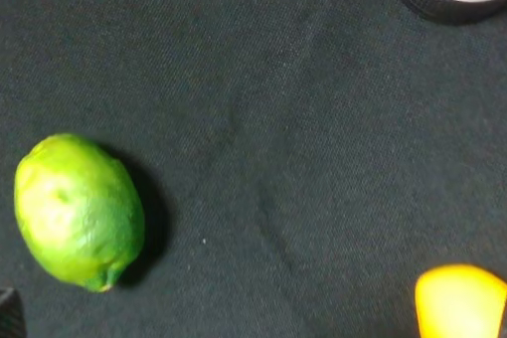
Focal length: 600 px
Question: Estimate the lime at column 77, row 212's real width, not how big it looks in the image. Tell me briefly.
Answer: Maybe 77 mm.

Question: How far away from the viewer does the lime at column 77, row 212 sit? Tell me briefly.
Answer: About 297 mm.

